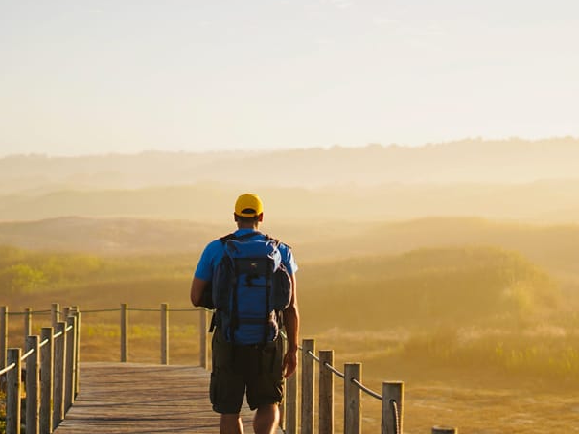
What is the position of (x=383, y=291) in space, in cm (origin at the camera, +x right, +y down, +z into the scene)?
(399, 317, 4326)

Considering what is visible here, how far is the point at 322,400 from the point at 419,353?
838 inches

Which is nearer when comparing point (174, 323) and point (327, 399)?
point (327, 399)

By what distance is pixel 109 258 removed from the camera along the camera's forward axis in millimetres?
71335

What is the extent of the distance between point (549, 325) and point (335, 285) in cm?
1517

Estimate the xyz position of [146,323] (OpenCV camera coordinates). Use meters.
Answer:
(-5.73, 4.25, 40.60)

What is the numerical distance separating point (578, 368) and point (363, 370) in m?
5.64

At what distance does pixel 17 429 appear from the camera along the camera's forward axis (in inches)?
343

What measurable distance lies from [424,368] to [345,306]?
1432 centimetres

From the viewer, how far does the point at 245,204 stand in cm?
735

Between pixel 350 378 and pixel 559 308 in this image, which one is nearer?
pixel 350 378

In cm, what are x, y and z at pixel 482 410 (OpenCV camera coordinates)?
(414, 416, 2192)

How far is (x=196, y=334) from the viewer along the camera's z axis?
119 feet

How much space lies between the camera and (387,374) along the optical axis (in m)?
27.6

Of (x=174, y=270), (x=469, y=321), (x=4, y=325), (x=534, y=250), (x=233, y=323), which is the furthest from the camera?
(x=534, y=250)

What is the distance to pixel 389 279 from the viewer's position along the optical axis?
44625 mm

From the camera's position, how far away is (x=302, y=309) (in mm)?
42646

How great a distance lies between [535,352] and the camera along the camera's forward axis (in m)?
27.8

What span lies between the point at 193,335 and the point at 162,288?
43.2ft

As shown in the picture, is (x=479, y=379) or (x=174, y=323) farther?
(x=174, y=323)

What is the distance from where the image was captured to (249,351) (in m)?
7.39

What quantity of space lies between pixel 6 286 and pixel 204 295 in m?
45.8

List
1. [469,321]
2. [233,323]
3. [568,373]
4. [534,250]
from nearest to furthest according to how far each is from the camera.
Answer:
[233,323]
[568,373]
[469,321]
[534,250]
